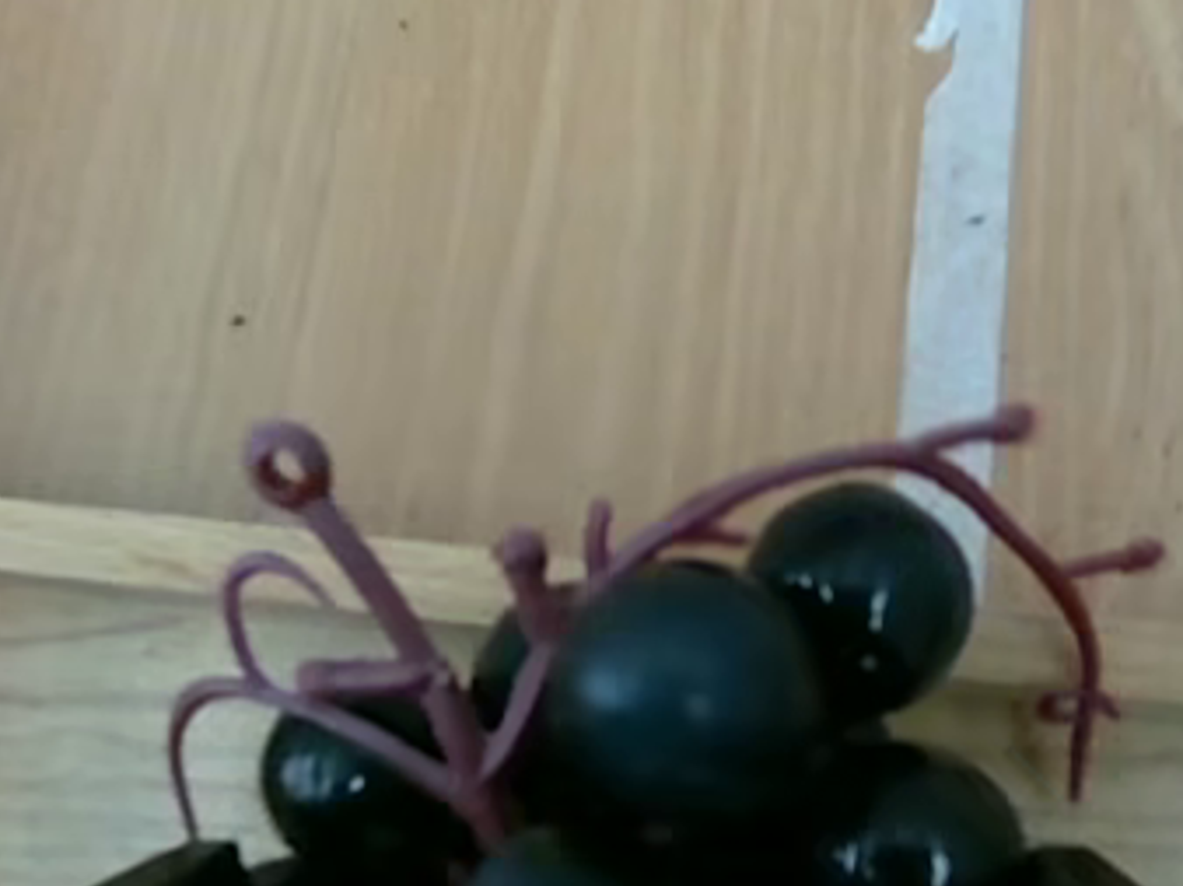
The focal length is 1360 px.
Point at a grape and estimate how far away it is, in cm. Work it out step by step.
Location: (866, 572)
Opposite edges: (814, 494), (929, 686)
Span in pixels = sqrt((929 - 814)^2 + (686 - 494)^2) = 224 px
Real span ≈ 1.8 cm
Distance = focal length * real span / span in pixels = 1360 * 1.8 / 224 = 10.9 cm
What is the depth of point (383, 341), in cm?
17.5
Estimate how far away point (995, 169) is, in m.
0.174
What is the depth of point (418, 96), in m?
0.182
